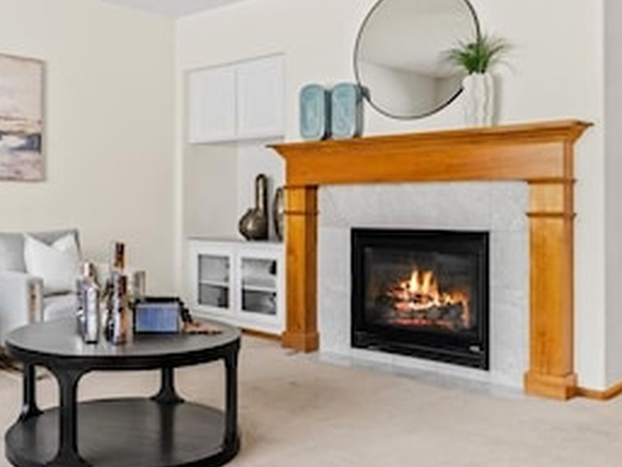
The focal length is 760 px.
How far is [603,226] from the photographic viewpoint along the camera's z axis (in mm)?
4311

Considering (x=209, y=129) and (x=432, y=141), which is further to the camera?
(x=209, y=129)

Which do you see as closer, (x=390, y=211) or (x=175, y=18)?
(x=390, y=211)

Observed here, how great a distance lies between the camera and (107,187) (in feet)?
19.0

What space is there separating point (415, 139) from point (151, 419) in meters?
2.35

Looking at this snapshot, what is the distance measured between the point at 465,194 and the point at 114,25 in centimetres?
303

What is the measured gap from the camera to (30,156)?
5.22m

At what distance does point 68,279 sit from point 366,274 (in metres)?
1.93

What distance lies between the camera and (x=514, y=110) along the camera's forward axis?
456 centimetres

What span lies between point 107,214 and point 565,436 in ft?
11.9

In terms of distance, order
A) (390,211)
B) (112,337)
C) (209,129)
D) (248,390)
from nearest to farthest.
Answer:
(112,337) → (248,390) → (390,211) → (209,129)

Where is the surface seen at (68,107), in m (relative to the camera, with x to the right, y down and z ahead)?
(-1.81, -0.94, 5.47)

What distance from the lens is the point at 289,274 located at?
17.7ft

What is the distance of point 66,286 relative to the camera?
4.72m

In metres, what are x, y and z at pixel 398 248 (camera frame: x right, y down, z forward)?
(0.52, 0.09, 4.94)

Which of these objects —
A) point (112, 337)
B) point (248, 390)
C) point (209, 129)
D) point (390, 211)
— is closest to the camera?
point (112, 337)

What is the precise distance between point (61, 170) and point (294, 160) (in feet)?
5.63

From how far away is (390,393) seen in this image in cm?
430

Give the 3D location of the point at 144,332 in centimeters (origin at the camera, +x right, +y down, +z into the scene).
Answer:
(-69, 41, 308)

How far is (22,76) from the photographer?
16.9 ft

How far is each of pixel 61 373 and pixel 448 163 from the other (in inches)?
108

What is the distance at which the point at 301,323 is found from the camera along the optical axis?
5299 mm

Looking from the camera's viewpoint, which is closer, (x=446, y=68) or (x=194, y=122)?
(x=446, y=68)
